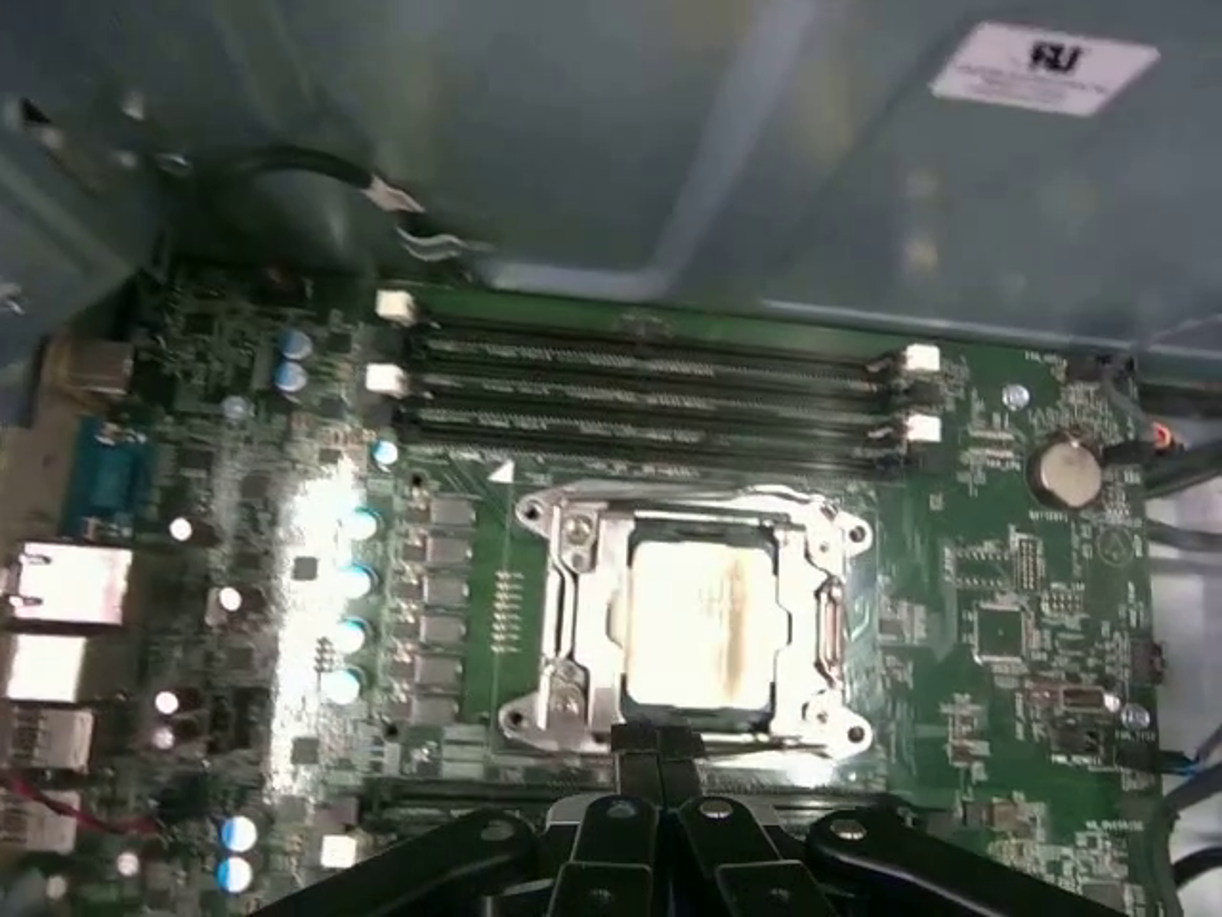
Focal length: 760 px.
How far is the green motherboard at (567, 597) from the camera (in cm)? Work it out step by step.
Physical span ≈ 28.7 cm
Edge pixels: (129, 591), (1148, 607)
Span in the image = √((1148 − 129)² + (607 − 591)²) = 1019 px
Depth = focal length × physical span ÷ span in the image = 760 × 28.7 ÷ 1019 = 21.4 cm
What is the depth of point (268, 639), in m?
0.20
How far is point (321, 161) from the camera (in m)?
0.16
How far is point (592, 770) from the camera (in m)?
0.20
